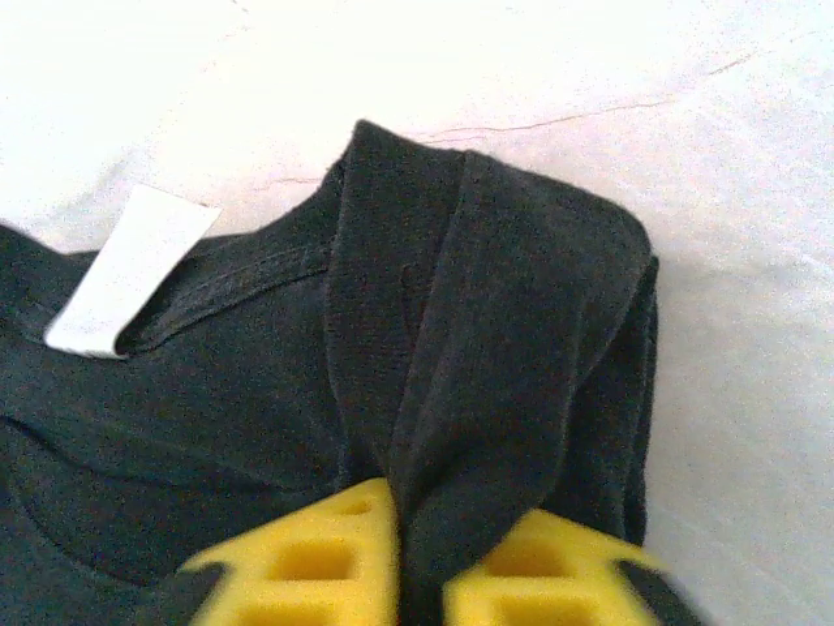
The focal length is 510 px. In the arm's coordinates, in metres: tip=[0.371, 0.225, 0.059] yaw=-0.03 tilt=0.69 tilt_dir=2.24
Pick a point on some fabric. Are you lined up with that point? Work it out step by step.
Fabric: at (438, 329)
Spot straight below the gripper: (501, 457)
Gap right in the image: about 0.008 m (measured in the arm's xy plane; from this camera angle, the point appears left of the landing spot)
Gap up in the image: about 0.032 m
Image right, in the arm's axes = (cos(yaw), sin(yaw)) = (cos(-0.03), sin(-0.03)) = (1.000, -0.030)
Image up, in the arm's axes = (-sin(yaw), cos(yaw)) = (0.030, 1.000)
Move = gap right * image right + gap up * image up = 0.008 * (1.000, -0.030) + 0.032 * (0.030, 1.000) = (0.009, 0.032) m
Goal = tip + move = (0.371, 0.225) + (0.009, 0.032) = (0.380, 0.257) m
Length of the move = sqrt(0.009^2 + 0.032^2) = 0.033 m
Lined up (within 0.02 m)? 0.033 >= 0.02, so no
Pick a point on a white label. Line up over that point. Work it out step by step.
White label: at (160, 224)
Spot straight below the gripper: (501, 457)
Gap right in the image: about -0.076 m
Gap up in the image: about 0.062 m
Image right, in the arm's axes = (cos(yaw), sin(yaw)) = (cos(-0.03), sin(-0.03)) = (1.000, -0.030)
Image up, in the arm's axes = (-sin(yaw), cos(yaw)) = (0.030, 1.000)
Move = gap right * image right + gap up * image up = -0.076 * (1.000, -0.030) + 0.062 * (0.030, 1.000) = (-0.074, 0.064) m
Goal = tip + move = (0.371, 0.225) + (-0.074, 0.064) = (0.297, 0.289) m
Length of the move = sqrt((-0.074)^2 + 0.064^2) = 0.098 m
Already lined up (within 0.02 m)? 0.098 >= 0.02, so no
